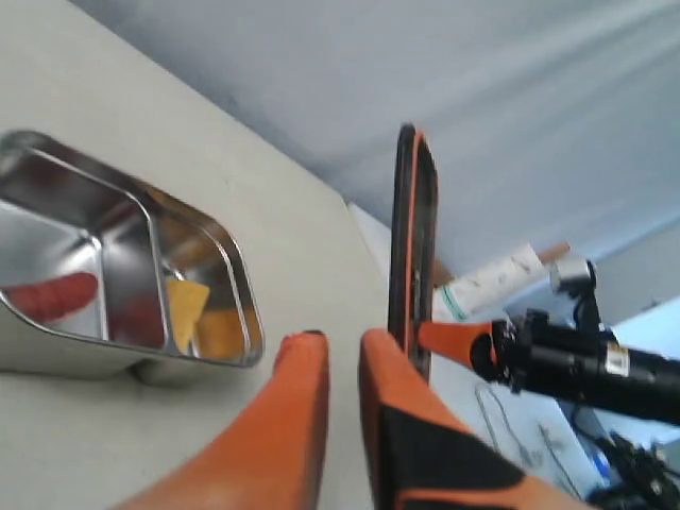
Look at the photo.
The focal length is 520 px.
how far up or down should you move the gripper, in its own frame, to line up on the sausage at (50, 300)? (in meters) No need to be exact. Down by 0.08 meters
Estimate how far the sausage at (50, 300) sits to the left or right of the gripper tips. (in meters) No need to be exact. Left by 0.18 meters
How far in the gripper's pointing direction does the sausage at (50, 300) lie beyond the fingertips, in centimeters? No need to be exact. Around 19 centimeters
